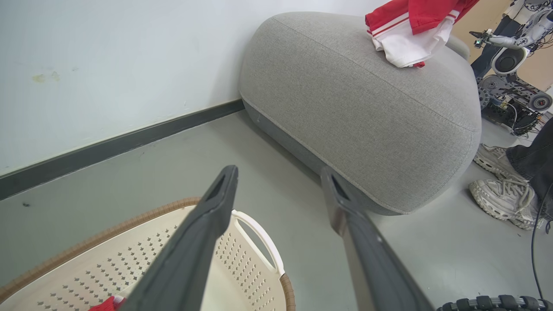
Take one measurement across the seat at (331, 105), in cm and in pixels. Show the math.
Actual span ≈ 53.5 cm
Edges: (239, 84), (479, 141)
Span in the image = sqrt((479 - 239)^2 + (141 - 84)^2) = 247 px
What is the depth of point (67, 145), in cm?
37.3
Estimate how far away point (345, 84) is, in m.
0.402
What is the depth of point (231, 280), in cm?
36.1
